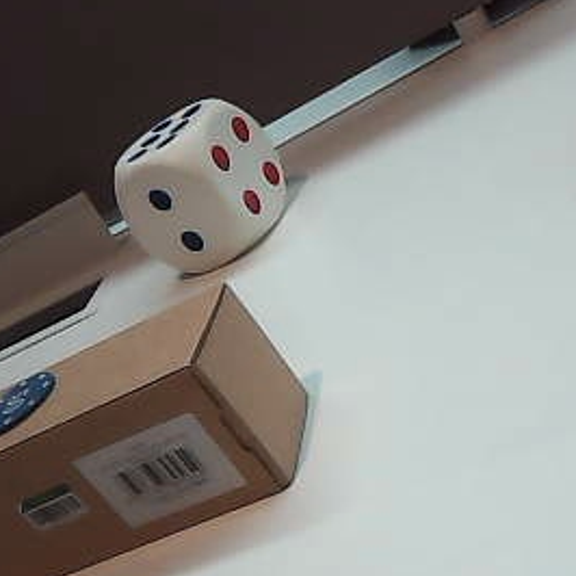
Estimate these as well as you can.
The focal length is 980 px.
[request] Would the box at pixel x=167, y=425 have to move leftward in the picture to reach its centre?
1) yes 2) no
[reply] 2
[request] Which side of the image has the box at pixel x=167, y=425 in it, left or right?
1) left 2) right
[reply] 1
